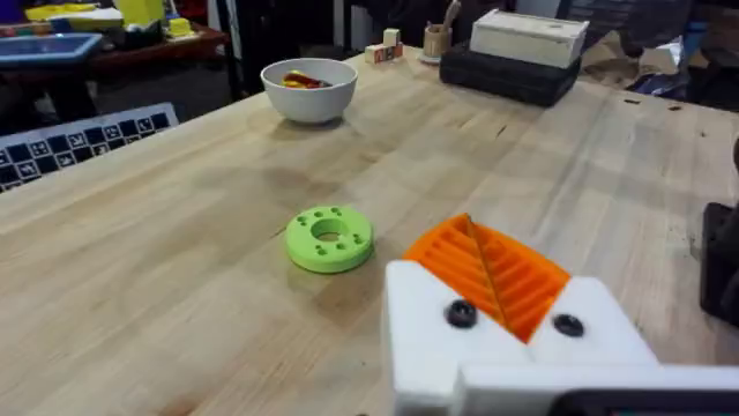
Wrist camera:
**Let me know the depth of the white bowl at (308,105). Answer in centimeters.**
62.1 cm

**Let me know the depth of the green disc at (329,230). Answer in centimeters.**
44.7 cm

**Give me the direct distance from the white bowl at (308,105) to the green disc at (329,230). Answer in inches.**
9.9 in

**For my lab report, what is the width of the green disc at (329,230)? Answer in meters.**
0.084 m

